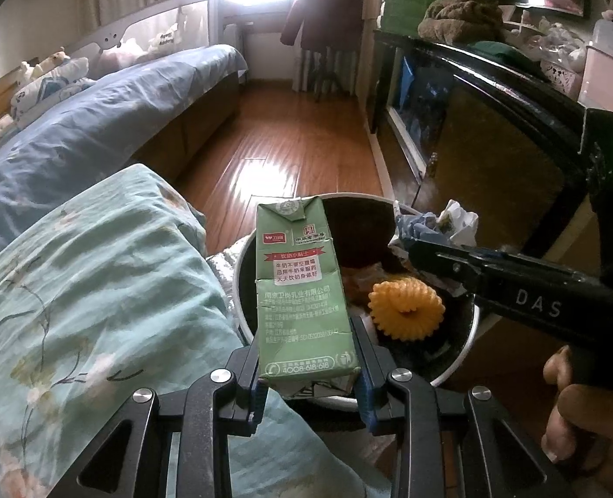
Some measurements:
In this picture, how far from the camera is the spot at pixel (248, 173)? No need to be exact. 107 centimetres.
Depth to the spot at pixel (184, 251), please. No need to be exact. 18 centimetres.
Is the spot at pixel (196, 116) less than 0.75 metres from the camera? No.
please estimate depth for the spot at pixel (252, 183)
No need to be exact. 102 centimetres.
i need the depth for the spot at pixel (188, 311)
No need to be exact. 15 centimetres.
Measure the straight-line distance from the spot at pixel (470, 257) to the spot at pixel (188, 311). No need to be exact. 16 centimetres.
